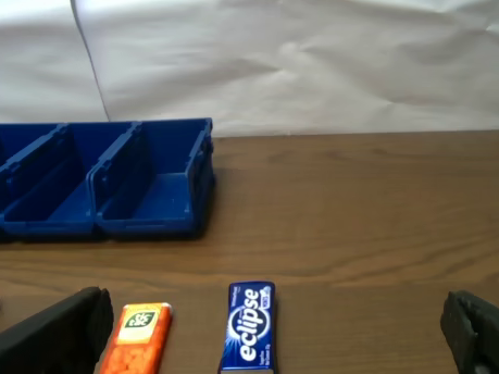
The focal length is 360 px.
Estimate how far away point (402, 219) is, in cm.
40.4
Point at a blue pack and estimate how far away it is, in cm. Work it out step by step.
Position in the image: (248, 325)
Opposite edges: (226, 327), (274, 327)
Size in the image = 274 − 226 = 48 px
Actual size ≈ 3.5 cm
Depth = focal length × actual size ÷ size in the image = 360 × 3.5 ÷ 48 = 26.2 cm
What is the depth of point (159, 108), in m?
0.58
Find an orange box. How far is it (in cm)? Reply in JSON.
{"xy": [141, 333], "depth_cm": 26.4}
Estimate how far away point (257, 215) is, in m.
0.41
